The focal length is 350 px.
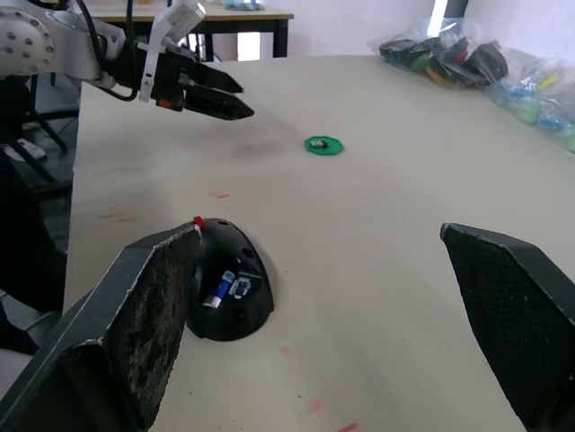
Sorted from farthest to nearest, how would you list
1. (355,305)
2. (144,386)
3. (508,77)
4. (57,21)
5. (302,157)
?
(508,77)
(302,157)
(57,21)
(355,305)
(144,386)

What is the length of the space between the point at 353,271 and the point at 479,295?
0.185 metres

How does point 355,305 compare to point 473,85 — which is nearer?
point 355,305

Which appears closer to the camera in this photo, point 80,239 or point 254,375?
point 254,375

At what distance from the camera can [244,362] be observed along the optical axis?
0.673 feet

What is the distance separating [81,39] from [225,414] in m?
0.334

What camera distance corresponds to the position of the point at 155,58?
1.097ft

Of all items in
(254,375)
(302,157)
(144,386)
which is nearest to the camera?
(144,386)

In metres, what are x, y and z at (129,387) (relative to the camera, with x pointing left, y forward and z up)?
(0.028, 0.061, -0.030)

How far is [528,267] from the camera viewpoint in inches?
2.68

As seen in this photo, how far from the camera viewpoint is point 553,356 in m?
0.061

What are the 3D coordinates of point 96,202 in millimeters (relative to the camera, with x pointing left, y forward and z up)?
(180, 327, 11)

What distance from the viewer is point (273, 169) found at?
0.387m

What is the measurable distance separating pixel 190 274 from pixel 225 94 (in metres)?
0.326

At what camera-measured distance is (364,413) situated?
18.3 cm

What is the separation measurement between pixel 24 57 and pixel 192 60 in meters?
0.143

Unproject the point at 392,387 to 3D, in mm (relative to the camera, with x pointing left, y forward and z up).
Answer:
(-58, 195, -97)

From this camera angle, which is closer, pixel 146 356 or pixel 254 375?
pixel 146 356

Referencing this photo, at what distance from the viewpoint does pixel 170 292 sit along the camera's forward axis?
0.079 meters

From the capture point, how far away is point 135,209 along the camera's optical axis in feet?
1.054

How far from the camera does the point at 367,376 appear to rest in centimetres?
20.0

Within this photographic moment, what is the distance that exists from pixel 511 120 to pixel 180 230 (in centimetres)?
60.8

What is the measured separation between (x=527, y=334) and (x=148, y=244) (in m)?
0.078
